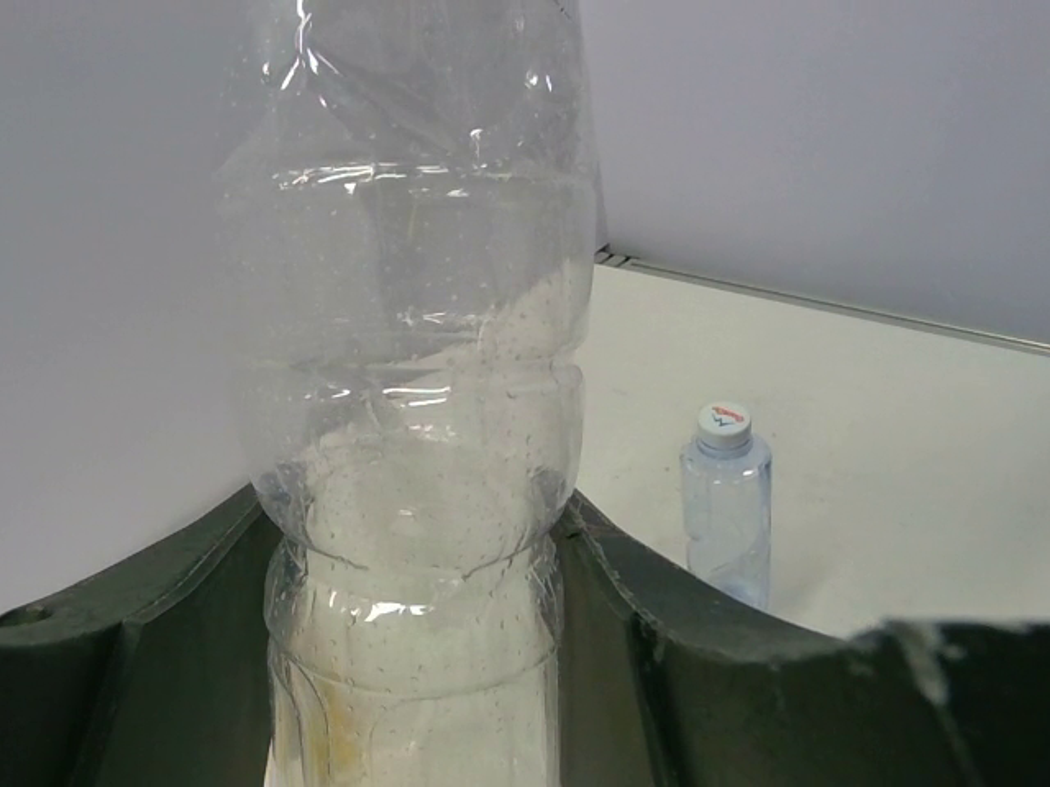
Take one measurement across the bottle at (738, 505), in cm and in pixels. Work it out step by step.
Real size ≈ 5.4 cm
Edges: (683, 505), (770, 505)
Size in pixels = 770 - 683 = 87 px
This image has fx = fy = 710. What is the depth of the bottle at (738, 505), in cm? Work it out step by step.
Depth = focal length * real size / size in pixels = 710 * 5.4 / 87 = 44.1 cm
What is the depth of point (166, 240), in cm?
66.6
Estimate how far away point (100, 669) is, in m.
0.061
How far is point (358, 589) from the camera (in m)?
0.089
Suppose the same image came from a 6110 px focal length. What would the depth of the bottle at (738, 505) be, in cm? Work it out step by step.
Depth = focal length * real size / size in pixels = 6110 * 5.4 / 87 = 379.2 cm
